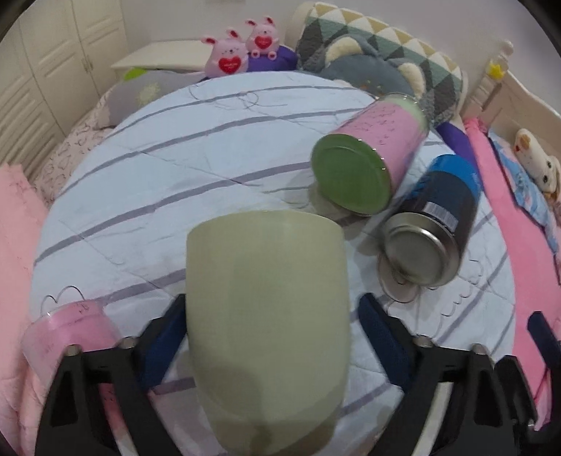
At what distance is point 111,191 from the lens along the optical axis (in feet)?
0.503

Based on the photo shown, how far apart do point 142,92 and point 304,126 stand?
895mm

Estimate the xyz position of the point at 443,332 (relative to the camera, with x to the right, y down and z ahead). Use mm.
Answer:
(135, 84, 133)

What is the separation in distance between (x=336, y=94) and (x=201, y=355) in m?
0.311

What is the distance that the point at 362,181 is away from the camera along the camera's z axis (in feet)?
0.456

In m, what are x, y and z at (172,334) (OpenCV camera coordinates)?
(-0.047, 0.046, 0.082)

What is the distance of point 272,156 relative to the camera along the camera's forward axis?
0.617 feet

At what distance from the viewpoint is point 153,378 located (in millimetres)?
61

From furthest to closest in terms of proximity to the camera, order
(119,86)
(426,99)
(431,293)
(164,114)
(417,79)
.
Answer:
(119,86) → (426,99) → (417,79) → (164,114) → (431,293)

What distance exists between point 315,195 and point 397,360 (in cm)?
13.4

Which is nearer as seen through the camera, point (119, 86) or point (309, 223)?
point (309, 223)

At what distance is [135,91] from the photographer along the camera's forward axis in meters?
0.687

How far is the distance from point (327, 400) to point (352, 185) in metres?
0.130

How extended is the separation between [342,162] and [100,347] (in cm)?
17.8

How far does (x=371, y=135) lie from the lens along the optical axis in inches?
4.99

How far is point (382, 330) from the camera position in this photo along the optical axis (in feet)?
0.269

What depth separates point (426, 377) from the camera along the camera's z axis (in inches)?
1.89

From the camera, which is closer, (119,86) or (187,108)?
(187,108)

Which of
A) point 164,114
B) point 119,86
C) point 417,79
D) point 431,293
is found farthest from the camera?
point 119,86

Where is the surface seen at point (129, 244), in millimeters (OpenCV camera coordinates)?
(-110, 11, 136)

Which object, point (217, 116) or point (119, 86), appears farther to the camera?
point (119, 86)

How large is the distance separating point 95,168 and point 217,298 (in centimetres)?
20.3

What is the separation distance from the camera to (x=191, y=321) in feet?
0.271
